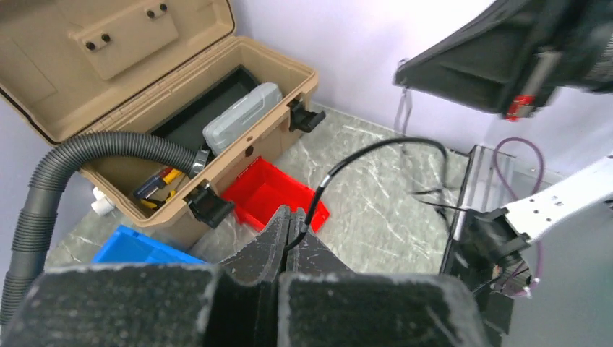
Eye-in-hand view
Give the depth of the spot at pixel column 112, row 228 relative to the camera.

About 64.4 centimeters from the camera.

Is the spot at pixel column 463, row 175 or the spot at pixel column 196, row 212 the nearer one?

The spot at pixel column 196, row 212 is nearer the lens.

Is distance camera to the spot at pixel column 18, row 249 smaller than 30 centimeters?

no

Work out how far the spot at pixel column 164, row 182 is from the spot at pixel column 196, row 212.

Straight line: 21.7 centimeters.

